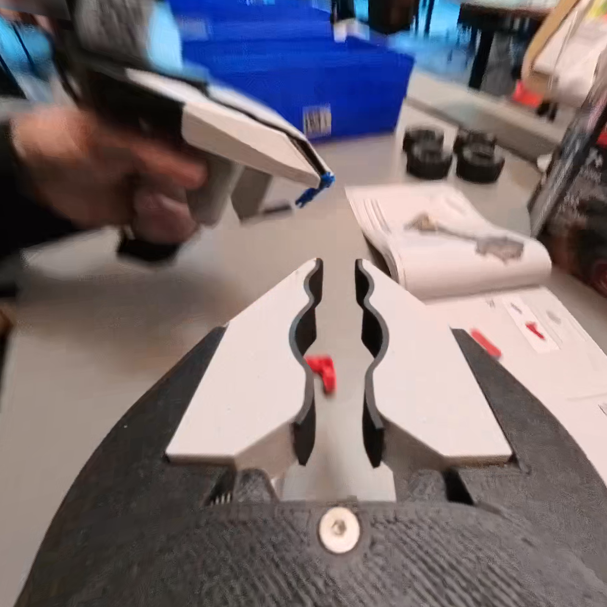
### Who's closer to the camera, point (505,328) or point (550,86)?
It looks like point (505,328) is nearer.

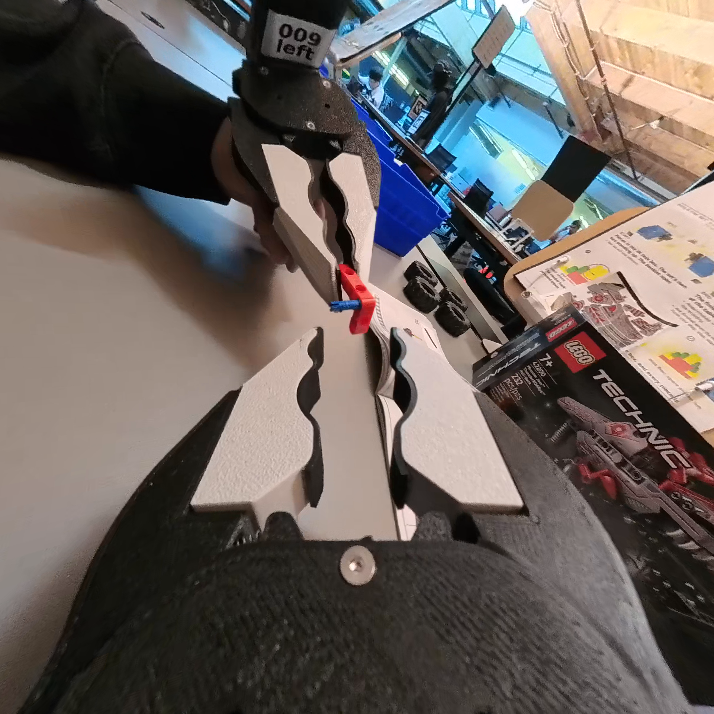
### Who's closer to the camera, point (672,71) or the blue pin at pixel (344,304)?
It looks like the blue pin at pixel (344,304) is nearer.

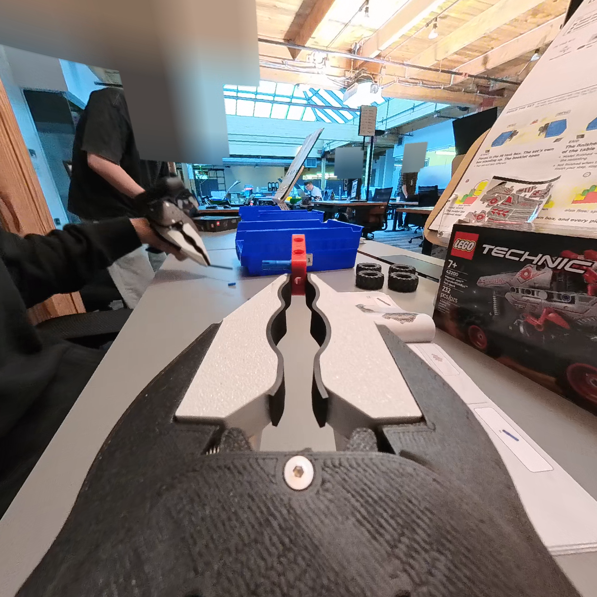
### Who's closer to the camera, the loose blue pin at pixel (231,284) or the red beam at pixel (298,258)?
It looks like the red beam is nearer.

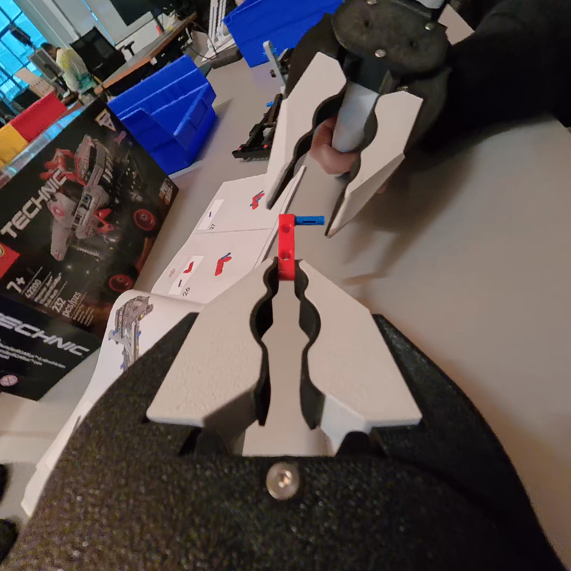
### Who's closer to the camera, the blue pin at pixel (309,219) or the open instruction booklet at pixel (238,225)?
It looks like the blue pin is nearer.

